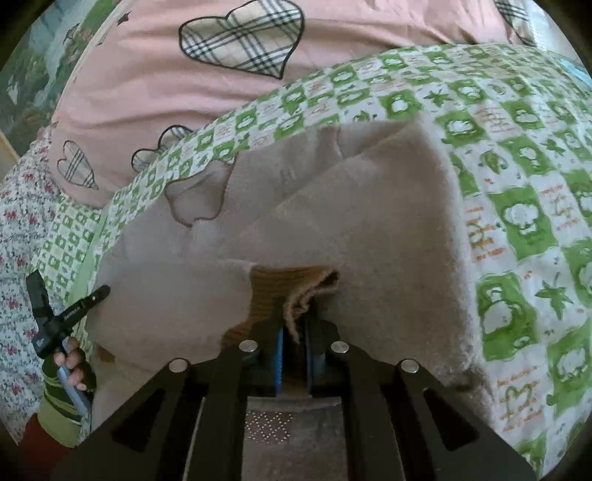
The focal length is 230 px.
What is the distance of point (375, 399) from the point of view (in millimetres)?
53

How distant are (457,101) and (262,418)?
0.933ft

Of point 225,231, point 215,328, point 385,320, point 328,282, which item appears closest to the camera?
point 385,320

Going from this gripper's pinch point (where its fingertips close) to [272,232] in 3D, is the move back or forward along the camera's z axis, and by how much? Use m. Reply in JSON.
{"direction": "forward", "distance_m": 0.044}

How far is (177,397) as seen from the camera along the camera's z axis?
51mm

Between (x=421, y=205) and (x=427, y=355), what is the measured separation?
75 mm

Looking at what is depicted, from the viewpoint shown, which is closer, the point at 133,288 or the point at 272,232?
the point at 272,232

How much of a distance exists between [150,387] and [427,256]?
12.3cm

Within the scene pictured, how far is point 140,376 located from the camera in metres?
0.159

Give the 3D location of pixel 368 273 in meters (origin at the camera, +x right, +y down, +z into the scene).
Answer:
(0.037, 0.015, 0.110)

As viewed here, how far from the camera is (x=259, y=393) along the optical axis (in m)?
0.065

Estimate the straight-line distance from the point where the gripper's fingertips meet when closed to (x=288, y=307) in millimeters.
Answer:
28

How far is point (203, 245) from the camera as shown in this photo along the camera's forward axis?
0.733 ft

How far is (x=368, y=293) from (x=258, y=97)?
14.34 inches

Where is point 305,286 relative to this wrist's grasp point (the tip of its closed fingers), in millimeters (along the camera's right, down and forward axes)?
(4, -16, -19)

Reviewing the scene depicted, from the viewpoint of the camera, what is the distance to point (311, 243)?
143 millimetres

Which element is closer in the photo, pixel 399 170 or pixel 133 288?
pixel 399 170

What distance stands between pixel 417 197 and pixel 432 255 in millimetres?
36

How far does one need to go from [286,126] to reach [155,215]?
0.721 feet

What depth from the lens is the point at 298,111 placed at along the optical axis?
0.254 m

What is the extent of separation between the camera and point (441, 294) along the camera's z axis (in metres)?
0.081

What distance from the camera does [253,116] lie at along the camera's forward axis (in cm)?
30.8

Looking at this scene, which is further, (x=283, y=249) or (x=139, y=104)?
(x=139, y=104)

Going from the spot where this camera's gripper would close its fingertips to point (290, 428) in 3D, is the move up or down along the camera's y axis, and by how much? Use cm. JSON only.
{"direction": "down", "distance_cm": 5.8}

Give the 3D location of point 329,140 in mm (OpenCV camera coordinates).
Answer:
(29, -86, 175)

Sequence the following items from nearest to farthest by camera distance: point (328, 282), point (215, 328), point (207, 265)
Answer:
point (328, 282) → point (215, 328) → point (207, 265)

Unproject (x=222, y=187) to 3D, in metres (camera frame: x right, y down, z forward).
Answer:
(-0.077, -0.062, 0.234)
